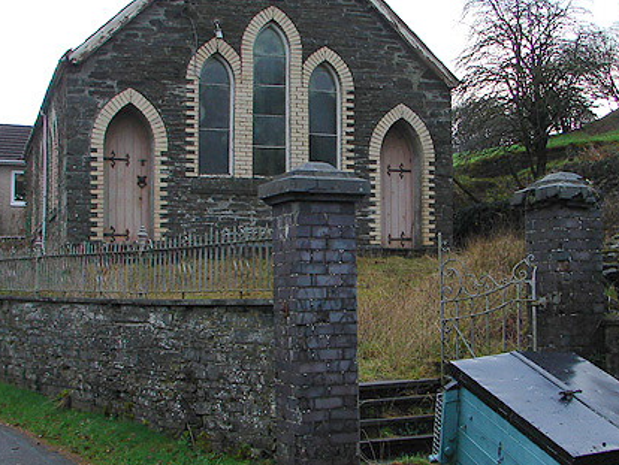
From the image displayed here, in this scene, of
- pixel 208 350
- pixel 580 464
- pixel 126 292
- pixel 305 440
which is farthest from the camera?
pixel 126 292

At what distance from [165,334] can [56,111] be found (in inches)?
412

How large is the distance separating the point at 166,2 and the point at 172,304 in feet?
31.7

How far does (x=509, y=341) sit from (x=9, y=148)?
34.8 metres

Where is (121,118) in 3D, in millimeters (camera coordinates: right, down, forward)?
(-4003, -2429, 17908)

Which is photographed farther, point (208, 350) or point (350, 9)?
point (350, 9)

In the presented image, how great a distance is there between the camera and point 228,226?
17.9 metres

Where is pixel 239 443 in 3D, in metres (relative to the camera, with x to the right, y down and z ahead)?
(-0.74, 2.25, 9.04)

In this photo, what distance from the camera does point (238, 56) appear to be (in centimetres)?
1829

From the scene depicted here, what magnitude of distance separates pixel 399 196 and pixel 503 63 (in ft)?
27.8

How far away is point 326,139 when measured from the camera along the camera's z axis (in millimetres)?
18979

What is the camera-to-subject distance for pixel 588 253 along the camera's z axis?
30.3 feet

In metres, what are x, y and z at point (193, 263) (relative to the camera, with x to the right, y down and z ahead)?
(-1.36, 0.37, 9.89)

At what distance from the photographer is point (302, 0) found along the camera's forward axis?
1871 centimetres

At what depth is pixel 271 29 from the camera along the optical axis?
18.7 metres

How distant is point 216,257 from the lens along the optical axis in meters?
9.48

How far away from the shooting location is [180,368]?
32.9 feet

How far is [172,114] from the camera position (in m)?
17.8

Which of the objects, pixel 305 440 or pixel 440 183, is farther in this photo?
pixel 440 183

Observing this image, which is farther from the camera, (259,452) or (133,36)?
(133,36)

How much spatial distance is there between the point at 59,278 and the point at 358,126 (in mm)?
8189

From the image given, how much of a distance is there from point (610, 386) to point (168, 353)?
5462 mm

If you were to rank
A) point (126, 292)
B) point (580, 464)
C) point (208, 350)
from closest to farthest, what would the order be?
point (580, 464) < point (208, 350) < point (126, 292)
